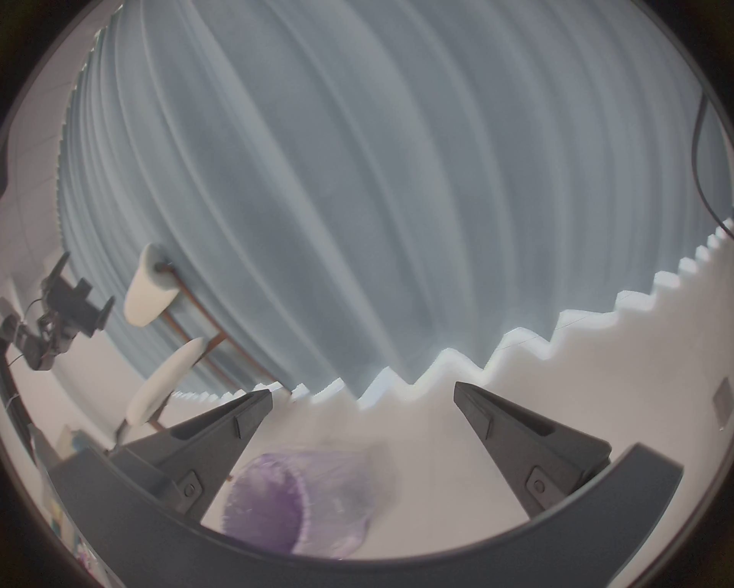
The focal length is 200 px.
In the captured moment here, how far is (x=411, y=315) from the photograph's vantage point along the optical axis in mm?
460

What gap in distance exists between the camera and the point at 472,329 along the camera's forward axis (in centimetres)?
37.7

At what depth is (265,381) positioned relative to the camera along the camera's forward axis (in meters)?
0.858

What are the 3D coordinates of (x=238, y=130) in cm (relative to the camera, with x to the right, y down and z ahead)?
(-27.3, -35.2, 29.8)

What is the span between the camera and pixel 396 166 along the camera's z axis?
280 mm

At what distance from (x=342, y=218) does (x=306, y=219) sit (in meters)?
0.066

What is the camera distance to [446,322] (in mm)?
468

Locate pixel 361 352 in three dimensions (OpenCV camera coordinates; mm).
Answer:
(-12, 168, 570)

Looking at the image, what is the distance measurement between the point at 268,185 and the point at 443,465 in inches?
28.08

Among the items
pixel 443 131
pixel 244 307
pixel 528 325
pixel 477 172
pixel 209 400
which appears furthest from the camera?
pixel 209 400

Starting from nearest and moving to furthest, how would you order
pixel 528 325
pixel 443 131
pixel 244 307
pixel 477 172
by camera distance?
pixel 443 131
pixel 477 172
pixel 528 325
pixel 244 307

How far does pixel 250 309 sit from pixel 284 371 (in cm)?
33.8

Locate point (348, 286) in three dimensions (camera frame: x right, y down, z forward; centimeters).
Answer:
(-3.4, -1.6, 37.2)

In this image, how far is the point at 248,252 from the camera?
14.42 inches

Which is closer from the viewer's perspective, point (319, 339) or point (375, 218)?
point (375, 218)

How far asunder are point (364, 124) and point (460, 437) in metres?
0.650

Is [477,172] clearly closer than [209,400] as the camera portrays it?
Yes

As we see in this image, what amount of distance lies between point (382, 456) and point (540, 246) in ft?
1.932

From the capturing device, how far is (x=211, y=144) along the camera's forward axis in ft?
0.931

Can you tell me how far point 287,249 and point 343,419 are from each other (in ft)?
1.739

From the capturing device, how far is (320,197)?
0.311 metres

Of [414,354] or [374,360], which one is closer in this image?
[414,354]

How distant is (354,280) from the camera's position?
37.0 cm
